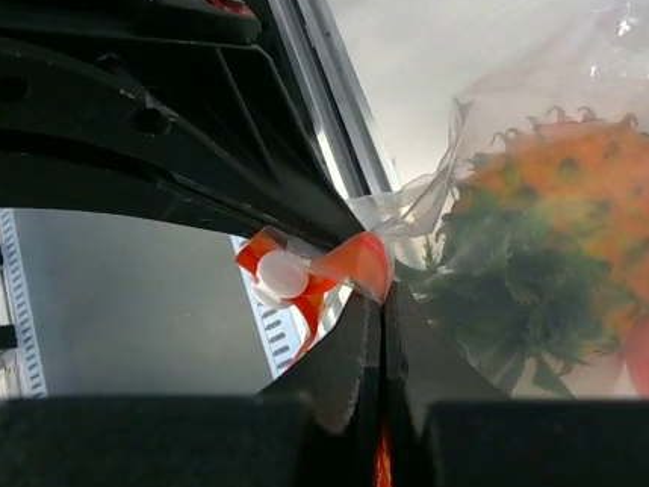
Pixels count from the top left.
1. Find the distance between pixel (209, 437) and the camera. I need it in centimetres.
3.4 cm
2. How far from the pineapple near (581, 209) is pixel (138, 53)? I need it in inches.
10.9 in
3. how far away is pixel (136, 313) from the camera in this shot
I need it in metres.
0.613 m
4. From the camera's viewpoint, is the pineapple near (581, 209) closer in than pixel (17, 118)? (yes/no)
No
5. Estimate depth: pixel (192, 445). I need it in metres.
0.034 m
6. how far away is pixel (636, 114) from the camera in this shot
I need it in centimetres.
33.7 cm
